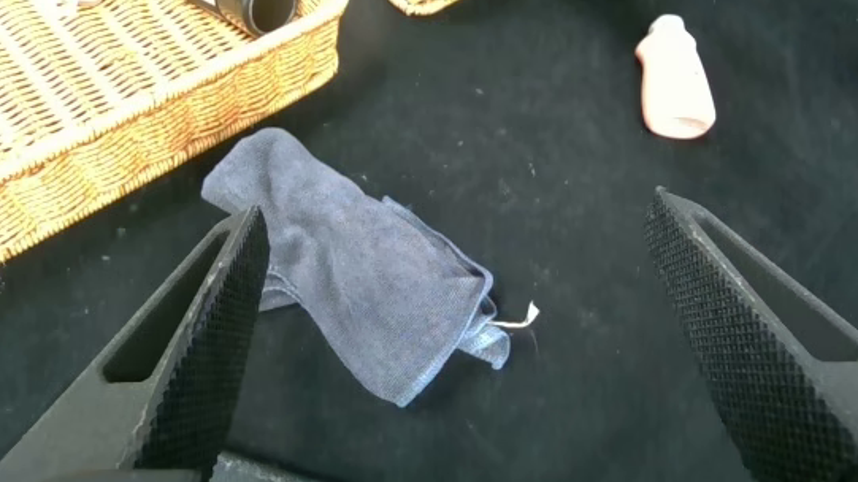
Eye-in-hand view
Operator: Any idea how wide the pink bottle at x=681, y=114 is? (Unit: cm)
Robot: 4.9 centimetres
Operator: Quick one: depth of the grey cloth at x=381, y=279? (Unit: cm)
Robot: 26.6 centimetres
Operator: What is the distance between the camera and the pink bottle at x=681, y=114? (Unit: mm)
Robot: 391 millimetres
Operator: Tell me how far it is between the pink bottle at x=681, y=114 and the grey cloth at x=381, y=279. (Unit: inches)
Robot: 11.0 inches
